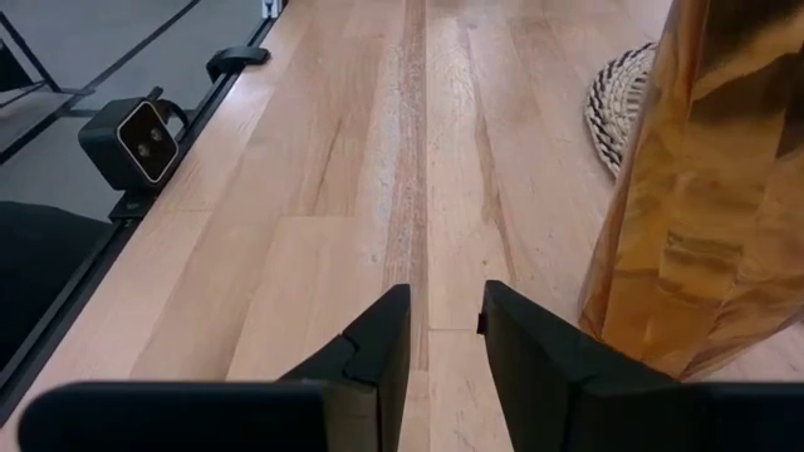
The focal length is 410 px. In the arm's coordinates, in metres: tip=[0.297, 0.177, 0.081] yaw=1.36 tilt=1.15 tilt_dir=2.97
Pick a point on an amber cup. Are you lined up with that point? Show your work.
Amber cup: at (716, 188)
Going straight down, the gripper lands at: (447, 418)
Error right in the picture ≈ 0.082 m
Error up in the picture ≈ 0.028 m
Picture right, in the arm's axes = (cos(yaw), sin(yaw)) = (cos(1.36), sin(1.36)) = (0.209, 0.978)
Picture up, in the arm's axes = (-sin(yaw), cos(yaw)) = (-0.978, 0.209)
Move = error right × picture right + error up × picture up = 0.082 × (0.209, 0.978) + 0.028 × (-0.978, 0.209) = (-0.010, 0.086) m
Target = tip + move = (0.297, 0.177) + (-0.010, 0.086) = (0.287, 0.263) m
Distance to move = √((-0.010)² + 0.086²) = 0.087 m
Lined up (within 0.02 m)? 0.087 ≥ 0.02, so no
